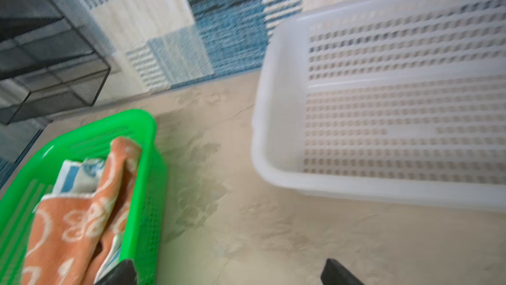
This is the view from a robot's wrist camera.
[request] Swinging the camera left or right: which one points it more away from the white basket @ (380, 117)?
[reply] left
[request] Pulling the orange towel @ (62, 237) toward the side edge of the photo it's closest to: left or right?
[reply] left
